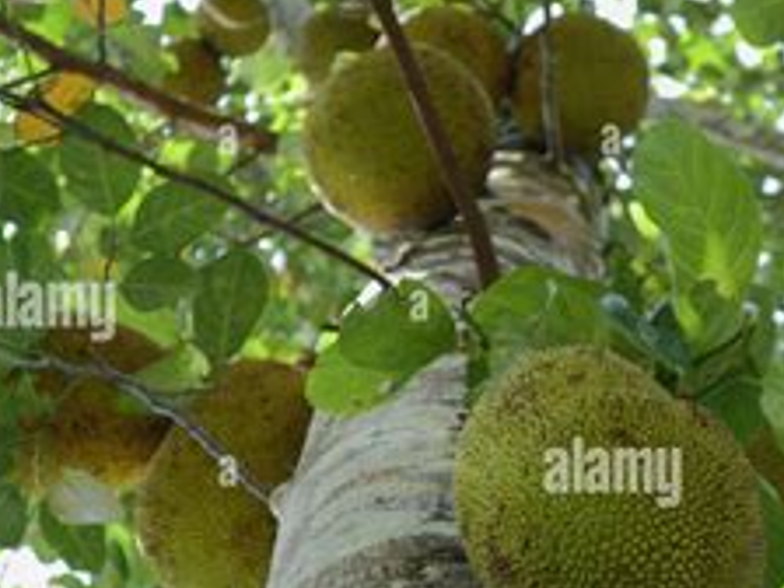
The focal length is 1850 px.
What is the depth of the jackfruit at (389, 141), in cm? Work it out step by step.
Edges: (301, 141), (494, 141)
Physical size ≈ 22.4 cm
Apparent size = 494 - 301 = 193 px
Depth = focal length × physical size / apparent size = 1850 × 22.4 / 193 = 214.7 cm
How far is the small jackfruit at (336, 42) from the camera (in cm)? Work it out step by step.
Edges: (298, 63), (370, 19)
Physical size ≈ 12.5 cm
Apparent size = √((370 - 298)² + (63 - 19)²) = 84 px
Depth = focal length × physical size / apparent size = 1850 × 12.5 / 84 = 275.3 cm
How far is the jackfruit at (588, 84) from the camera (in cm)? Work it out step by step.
Edges: (580, 12), (580, 155)
Physical size ≈ 19.6 cm
Apparent size = 155 - 12 = 143 px
Depth = focal length × physical size / apparent size = 1850 × 19.6 / 143 = 253.6 cm
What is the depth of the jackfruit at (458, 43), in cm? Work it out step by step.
Edges: (408, 17), (507, 93)
Physical size ≈ 17.2 cm
Apparent size = √((507 - 408)² + (93 - 17)²) = 125 px
Depth = focal length × physical size / apparent size = 1850 × 17.2 / 125 = 254.6 cm
